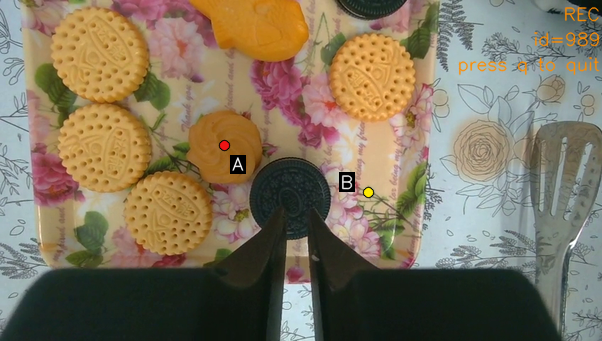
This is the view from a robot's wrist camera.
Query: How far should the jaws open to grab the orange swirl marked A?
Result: Around 39 mm
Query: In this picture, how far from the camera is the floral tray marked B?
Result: Around 185 mm
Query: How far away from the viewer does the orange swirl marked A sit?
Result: Around 163 mm
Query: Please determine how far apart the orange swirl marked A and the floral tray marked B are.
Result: Around 89 mm
